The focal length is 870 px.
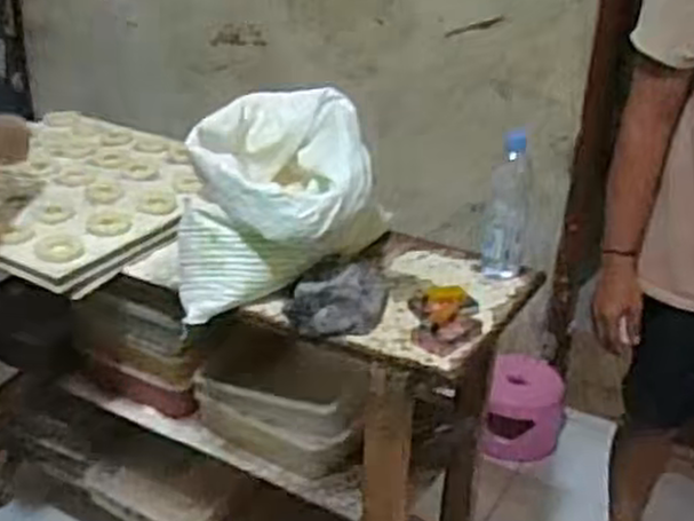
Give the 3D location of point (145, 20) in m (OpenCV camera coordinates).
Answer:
(-0.623, -0.739, 2.655)

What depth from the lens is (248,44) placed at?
2481mm

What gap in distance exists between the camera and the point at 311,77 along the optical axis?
2391 mm

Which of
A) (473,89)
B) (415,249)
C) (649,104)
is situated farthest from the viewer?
(473,89)

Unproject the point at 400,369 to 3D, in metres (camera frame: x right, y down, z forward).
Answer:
(0.072, 0.152, 1.223)

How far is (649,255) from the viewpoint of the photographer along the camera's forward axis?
1434 millimetres

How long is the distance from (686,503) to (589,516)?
0.697ft

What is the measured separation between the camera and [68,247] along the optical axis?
1.364m

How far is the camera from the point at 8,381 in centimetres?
183.8

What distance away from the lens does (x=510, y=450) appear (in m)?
2.210

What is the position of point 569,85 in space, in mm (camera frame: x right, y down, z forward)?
(531, -420, 2158)

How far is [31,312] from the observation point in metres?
1.766

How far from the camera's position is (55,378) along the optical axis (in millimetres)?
1784

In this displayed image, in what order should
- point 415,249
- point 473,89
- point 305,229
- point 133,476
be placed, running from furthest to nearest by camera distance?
point 473,89
point 133,476
point 415,249
point 305,229

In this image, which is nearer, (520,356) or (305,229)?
(305,229)

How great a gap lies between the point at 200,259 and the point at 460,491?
704mm

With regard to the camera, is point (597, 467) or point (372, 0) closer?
point (597, 467)

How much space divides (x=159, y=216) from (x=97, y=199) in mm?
169

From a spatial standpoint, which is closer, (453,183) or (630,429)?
(630,429)

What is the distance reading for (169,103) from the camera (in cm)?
268.2

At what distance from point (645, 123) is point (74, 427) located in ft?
3.985

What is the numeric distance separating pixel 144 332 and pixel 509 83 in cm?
116.9

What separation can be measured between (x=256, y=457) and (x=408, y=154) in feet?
3.714
